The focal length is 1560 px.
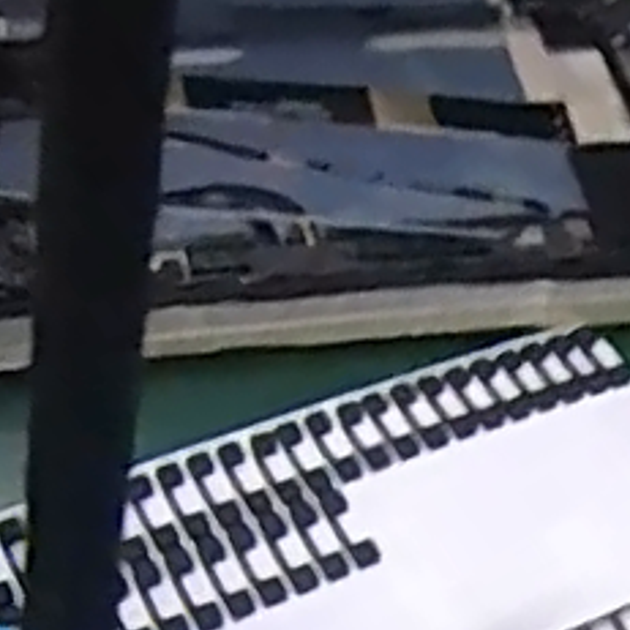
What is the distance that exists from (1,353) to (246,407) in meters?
0.06

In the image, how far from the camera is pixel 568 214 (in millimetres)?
365

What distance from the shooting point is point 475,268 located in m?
0.36

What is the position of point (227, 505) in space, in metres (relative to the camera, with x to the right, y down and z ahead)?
(-0.018, 0.039, 0.324)

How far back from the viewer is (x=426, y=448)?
1.113 ft

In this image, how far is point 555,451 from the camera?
0.34m

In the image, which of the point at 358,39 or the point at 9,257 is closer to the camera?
the point at 9,257

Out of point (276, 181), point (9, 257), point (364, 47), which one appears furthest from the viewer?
point (364, 47)

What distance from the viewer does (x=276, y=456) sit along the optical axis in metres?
0.34

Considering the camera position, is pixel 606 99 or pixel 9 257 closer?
pixel 9 257

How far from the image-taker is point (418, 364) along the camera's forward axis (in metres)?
0.36

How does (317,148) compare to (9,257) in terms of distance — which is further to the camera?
(317,148)

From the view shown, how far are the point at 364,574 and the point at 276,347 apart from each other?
0.06 m

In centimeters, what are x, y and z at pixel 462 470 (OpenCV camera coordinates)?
(3.2, 3.3, 33.6)

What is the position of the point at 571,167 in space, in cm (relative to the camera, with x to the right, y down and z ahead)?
(6.2, -3.6, 37.5)

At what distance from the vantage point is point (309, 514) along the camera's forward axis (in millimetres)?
326

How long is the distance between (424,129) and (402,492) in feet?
0.32

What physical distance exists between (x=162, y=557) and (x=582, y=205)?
131mm

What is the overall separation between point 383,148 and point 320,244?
39mm

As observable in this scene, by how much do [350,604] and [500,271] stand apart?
90 millimetres

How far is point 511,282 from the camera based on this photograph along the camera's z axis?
362 millimetres

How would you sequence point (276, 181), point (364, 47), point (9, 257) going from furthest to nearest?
point (364, 47)
point (276, 181)
point (9, 257)

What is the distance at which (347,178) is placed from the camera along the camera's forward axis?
0.37 metres
